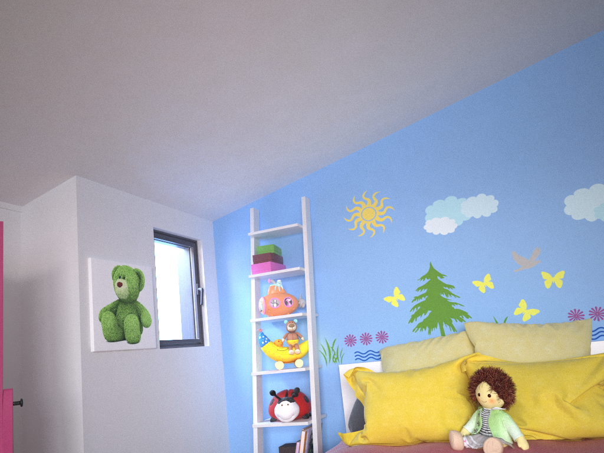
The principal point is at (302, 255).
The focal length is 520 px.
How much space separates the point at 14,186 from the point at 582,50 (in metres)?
2.98

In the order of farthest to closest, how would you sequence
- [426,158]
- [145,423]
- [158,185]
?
1. [426,158]
2. [158,185]
3. [145,423]

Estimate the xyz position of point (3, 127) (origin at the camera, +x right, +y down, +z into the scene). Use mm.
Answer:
(-1147, -493, 2009)

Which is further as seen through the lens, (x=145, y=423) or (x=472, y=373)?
(x=145, y=423)

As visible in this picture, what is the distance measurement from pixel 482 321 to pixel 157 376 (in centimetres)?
178

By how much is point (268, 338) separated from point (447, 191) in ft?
4.39

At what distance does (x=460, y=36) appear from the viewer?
2.42 m

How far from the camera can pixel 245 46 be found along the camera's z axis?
79.5 inches

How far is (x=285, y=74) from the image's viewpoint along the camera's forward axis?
2.27 m

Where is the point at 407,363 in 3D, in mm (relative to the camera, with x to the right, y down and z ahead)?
(537, 552, 2662)

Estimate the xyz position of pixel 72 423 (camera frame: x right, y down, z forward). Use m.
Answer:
(-1.02, 0.75, 2.31)

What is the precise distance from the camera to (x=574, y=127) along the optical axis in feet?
9.17

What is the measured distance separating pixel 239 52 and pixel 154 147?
70 cm

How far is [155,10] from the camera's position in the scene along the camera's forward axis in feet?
5.61

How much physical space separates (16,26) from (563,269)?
263cm

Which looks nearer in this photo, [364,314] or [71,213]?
[71,213]

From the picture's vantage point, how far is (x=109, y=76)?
6.34 ft

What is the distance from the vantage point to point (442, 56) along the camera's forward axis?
2535mm

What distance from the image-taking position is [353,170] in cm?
325

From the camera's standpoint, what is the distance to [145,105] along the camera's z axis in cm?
216

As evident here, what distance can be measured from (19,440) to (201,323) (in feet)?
4.01

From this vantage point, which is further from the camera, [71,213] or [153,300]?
[153,300]

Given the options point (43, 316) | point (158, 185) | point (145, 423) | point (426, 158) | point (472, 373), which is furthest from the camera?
point (426, 158)
